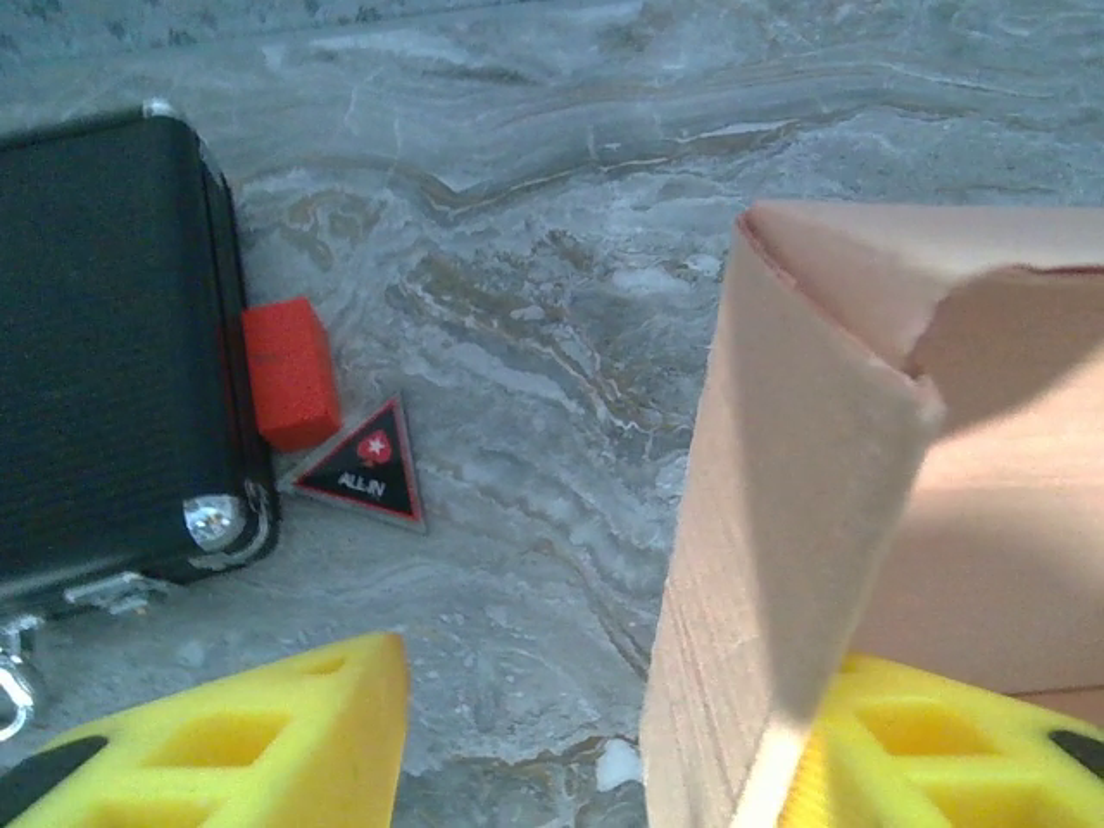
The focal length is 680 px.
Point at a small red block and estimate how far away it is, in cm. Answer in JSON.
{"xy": [294, 383], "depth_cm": 28.7}
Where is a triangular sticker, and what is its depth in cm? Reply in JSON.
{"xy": [363, 470], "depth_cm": 29.7}
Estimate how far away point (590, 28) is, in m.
0.406
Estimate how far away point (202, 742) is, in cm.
7.0
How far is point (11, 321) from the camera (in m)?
0.255
